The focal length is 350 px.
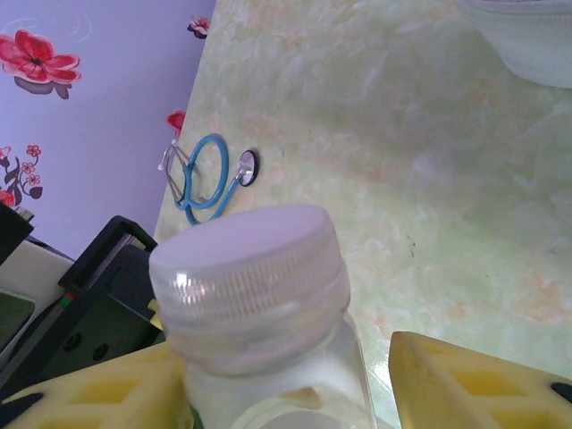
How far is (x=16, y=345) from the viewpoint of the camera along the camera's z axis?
5.02 inches

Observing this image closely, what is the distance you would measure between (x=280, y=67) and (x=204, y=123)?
0.19m

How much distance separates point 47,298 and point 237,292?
0.386ft

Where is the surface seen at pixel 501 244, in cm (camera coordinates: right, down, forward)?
(13.2, 1.8, 21.3)

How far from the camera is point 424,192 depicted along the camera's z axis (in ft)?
0.84

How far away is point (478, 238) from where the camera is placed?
0.22 meters

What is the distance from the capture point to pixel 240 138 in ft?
1.52

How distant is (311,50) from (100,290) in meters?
0.33

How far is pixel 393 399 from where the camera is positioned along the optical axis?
10.11 inches

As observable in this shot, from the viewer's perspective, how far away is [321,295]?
2.70 inches

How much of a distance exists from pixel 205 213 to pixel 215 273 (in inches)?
18.33

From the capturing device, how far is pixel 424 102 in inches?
10.38

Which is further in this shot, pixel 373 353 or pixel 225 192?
pixel 225 192

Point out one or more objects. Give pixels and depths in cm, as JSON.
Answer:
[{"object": "white ridged cap", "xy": [250, 277], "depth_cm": 6.3}]

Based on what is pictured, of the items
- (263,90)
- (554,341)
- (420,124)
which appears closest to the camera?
(554,341)

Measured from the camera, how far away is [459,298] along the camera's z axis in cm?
22.9

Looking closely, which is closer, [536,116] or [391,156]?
[536,116]

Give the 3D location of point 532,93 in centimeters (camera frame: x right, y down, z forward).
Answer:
(14.8, -7.4, 20.9)
